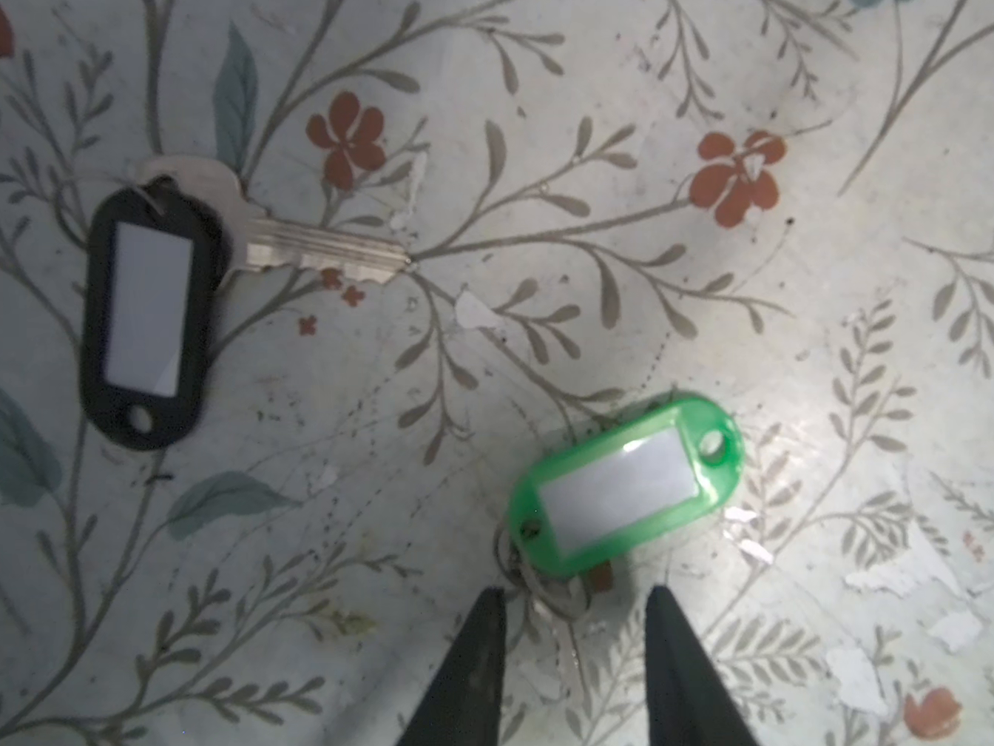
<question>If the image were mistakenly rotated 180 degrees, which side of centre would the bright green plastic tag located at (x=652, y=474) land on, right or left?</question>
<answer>left</answer>
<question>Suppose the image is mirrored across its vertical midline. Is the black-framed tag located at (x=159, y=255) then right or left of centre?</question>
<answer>right</answer>
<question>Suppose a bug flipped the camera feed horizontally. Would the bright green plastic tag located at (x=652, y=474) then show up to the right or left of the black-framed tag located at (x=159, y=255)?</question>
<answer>left</answer>
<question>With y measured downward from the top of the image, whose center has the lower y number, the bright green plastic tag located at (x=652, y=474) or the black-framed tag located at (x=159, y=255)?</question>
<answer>the black-framed tag</answer>
